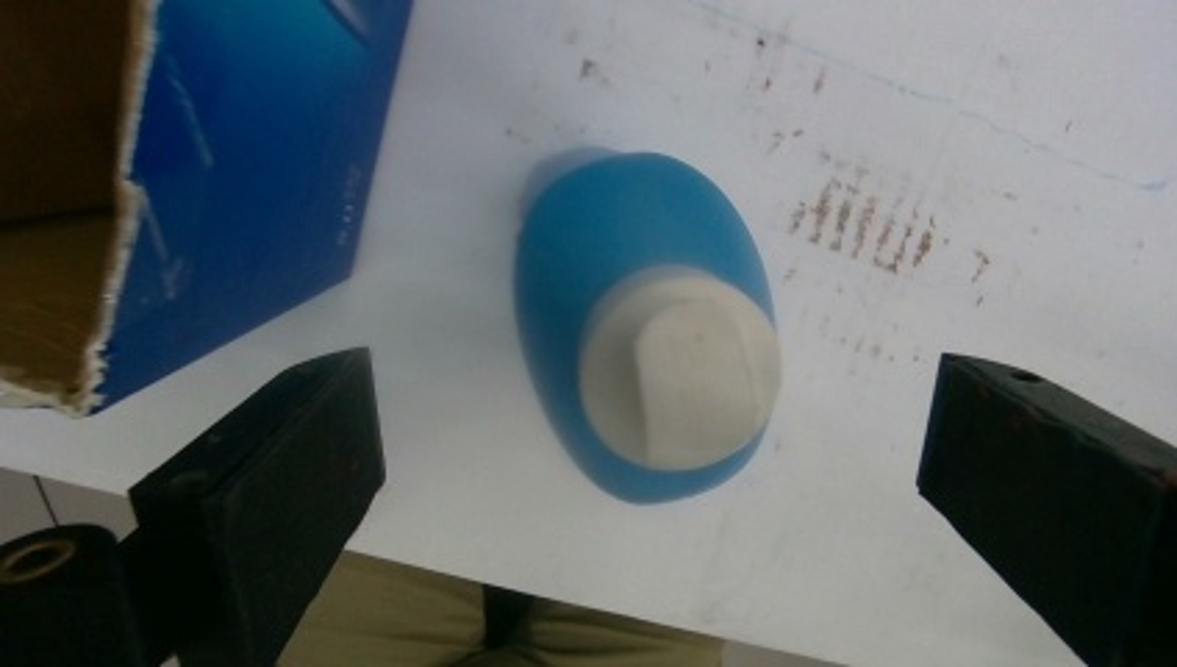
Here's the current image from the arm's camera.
Operator: Which lies at the greater depth: the box near (192,109) or the white cap?
Robot: Measured from the camera, the farther of the box near (192,109) and the white cap is the box.
Operator: Roughly how far is the box near (192,109) from the white cap near (681,351) in the actual scene? Use metres.
Robot: The direct distance between the box near (192,109) and the white cap near (681,351) works out to 0.100 metres.
Operator: What's the grasp width for the white cap? Use metres.
Robot: In reality, the white cap is 0.030 metres wide.
